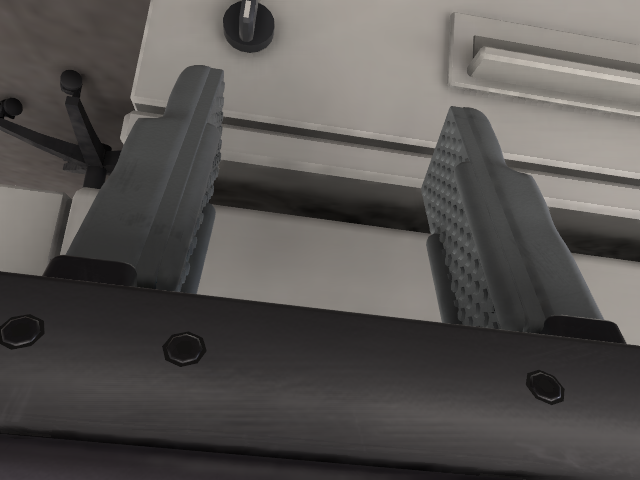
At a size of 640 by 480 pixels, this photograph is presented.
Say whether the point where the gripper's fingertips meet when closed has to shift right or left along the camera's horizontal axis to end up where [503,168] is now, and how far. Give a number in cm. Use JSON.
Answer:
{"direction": "right", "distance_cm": 3.8}

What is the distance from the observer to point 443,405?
0.062 metres

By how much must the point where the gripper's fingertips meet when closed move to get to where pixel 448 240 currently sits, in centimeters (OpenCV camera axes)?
(2.8, 3.0, -2.1)

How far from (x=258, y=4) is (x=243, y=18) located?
2.5cm

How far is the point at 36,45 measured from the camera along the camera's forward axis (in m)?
1.257

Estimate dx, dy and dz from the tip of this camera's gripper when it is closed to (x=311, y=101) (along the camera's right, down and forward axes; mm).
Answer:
(-7, -30, 84)

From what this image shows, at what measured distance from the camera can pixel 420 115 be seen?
0.786ft

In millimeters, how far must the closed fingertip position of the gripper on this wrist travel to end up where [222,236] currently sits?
74

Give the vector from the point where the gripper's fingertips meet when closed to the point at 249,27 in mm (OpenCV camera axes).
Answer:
(-31, -56, 69)

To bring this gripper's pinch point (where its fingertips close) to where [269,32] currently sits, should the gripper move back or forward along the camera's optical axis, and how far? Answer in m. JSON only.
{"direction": "forward", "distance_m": 0.082}

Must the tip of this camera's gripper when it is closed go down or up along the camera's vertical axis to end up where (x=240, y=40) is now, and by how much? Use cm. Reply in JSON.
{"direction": "up", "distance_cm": 5.5}

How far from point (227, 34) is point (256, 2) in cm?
1.8

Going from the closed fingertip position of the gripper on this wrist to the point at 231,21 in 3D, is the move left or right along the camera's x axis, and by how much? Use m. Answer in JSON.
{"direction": "left", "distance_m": 0.040}

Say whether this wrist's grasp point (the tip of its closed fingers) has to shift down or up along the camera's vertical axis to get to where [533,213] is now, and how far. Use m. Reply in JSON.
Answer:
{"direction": "down", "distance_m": 0.024}

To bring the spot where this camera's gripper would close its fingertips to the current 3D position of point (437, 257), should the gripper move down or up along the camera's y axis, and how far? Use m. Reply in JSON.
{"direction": "down", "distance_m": 0.034}

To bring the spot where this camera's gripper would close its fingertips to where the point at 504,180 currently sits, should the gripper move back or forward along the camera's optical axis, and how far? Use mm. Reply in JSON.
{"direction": "back", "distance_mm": 33}

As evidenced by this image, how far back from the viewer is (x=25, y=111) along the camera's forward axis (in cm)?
160.7

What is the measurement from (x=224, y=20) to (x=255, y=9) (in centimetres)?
1.7

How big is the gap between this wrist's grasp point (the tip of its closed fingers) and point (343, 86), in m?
0.095

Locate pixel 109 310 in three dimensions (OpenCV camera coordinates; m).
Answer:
(-0.025, 0.008, 0.064)
